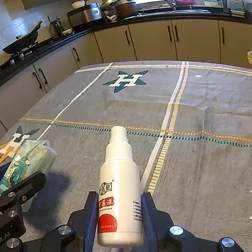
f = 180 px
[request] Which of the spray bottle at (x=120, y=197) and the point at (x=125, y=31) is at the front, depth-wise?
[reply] The spray bottle at (x=120, y=197)
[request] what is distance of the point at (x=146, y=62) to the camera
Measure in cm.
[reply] 45.6 centimeters
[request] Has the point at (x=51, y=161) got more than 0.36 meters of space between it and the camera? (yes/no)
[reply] No
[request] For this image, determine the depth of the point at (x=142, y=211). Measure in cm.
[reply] 9.8 centimeters
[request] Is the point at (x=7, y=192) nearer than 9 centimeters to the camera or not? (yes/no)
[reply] No
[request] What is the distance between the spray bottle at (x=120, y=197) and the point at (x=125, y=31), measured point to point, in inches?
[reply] 60.8 inches
